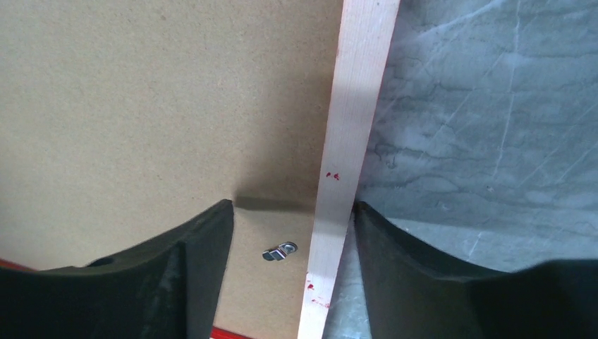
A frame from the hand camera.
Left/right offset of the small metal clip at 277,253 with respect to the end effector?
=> 1.0 centimeters to the left
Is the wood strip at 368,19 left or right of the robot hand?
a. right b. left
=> a
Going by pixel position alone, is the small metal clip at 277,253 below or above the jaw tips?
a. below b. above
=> a
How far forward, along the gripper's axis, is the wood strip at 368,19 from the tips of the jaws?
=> 1.7 centimeters
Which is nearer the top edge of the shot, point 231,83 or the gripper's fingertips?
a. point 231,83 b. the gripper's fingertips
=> a
